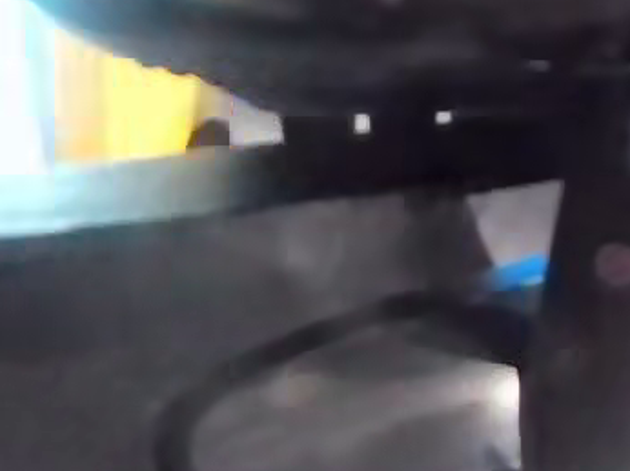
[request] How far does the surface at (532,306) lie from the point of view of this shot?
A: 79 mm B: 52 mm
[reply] A
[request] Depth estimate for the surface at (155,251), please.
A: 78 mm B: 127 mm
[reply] A
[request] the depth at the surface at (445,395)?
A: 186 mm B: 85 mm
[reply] B
